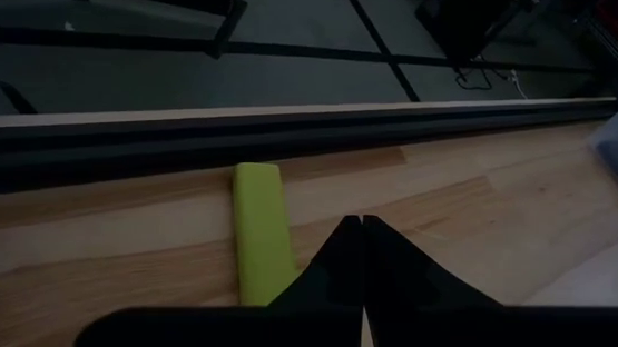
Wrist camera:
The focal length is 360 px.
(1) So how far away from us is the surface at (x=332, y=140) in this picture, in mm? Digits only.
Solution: 227
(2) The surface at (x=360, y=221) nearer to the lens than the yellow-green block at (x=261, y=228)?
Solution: yes
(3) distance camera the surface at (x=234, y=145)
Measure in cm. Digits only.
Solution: 19.3
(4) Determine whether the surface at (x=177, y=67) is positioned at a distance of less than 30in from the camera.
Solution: no
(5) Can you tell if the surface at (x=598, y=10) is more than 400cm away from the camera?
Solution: no
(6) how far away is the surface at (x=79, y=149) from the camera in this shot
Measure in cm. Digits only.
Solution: 16.0
